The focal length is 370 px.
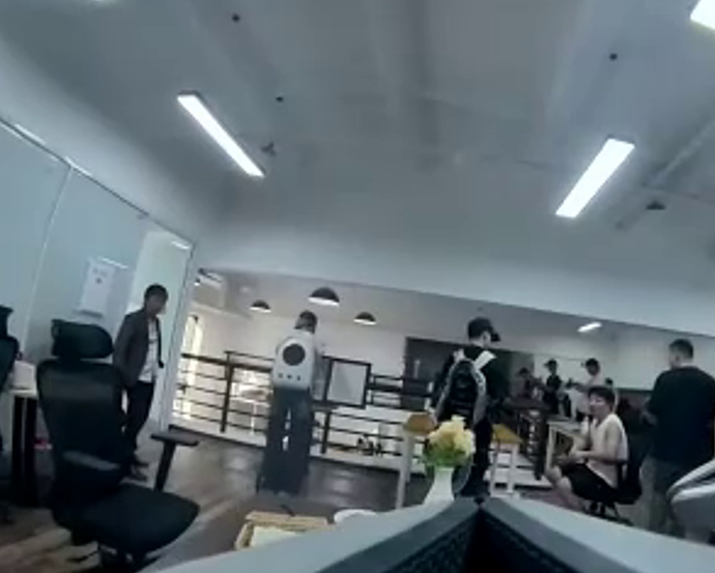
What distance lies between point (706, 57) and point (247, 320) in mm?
6848

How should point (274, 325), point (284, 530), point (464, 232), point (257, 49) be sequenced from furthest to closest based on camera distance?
point (274, 325), point (464, 232), point (257, 49), point (284, 530)

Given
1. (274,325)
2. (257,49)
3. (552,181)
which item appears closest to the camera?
(257,49)

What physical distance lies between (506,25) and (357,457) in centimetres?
465.8

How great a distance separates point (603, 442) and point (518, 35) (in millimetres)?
3485

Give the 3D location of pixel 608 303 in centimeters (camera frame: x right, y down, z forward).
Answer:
(301.3, 16.6, 377.3)

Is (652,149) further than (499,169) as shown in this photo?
No

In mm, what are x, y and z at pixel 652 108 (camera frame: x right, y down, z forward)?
(2389, -1653, 2354)

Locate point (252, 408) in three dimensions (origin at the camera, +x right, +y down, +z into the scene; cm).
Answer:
(-145.9, 159.7, 500.0)

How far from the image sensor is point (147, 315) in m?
3.340

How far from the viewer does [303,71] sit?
3539 millimetres

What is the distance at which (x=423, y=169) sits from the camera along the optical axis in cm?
447.7

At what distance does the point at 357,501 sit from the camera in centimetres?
306.6

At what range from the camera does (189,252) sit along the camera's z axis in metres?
4.907

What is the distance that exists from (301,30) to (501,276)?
3287mm

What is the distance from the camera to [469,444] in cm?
96.8

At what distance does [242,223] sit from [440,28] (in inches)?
137.59

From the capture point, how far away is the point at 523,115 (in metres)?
3.187

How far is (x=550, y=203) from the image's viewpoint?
13.904 feet

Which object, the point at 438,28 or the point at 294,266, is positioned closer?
the point at 438,28

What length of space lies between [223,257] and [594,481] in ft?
16.490

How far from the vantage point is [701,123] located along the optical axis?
217.4 centimetres

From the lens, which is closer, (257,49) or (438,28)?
(438,28)
